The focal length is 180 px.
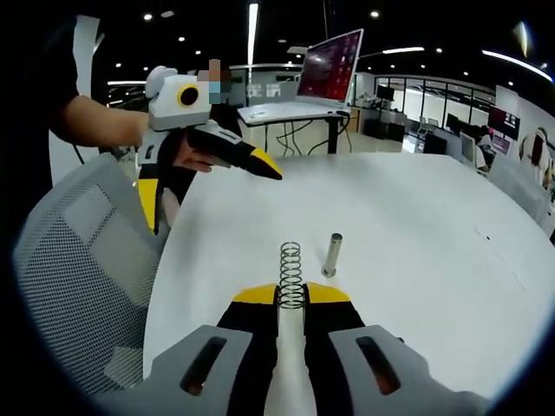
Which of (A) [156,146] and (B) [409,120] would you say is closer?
(A) [156,146]

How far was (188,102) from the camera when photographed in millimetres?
164

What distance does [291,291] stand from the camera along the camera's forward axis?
0.118m

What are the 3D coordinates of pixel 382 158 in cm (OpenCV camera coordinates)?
(34.0, -16.0, 56.3)

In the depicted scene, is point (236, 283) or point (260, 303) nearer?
point (260, 303)

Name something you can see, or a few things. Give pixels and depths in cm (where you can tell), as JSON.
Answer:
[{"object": "grey mesh chair", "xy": [83, 261]}, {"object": "spring", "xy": [291, 273]}, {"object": "pin", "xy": [331, 253], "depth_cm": 18.4}]

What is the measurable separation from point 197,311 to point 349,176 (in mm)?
418

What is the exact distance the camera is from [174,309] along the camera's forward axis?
15.4cm

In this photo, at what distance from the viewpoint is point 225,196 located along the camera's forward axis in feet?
1.190

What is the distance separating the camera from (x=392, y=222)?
0.909 ft

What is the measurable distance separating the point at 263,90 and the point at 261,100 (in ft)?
1.029

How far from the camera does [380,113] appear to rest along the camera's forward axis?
4.244 meters

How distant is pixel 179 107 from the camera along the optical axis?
16.0 centimetres

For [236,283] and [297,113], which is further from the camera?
[297,113]

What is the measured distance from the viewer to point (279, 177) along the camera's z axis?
227 millimetres

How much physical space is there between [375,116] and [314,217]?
17.485ft

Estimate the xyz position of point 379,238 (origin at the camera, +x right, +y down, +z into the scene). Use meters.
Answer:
(0.141, 0.052, 0.247)

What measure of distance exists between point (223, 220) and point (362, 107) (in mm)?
5437
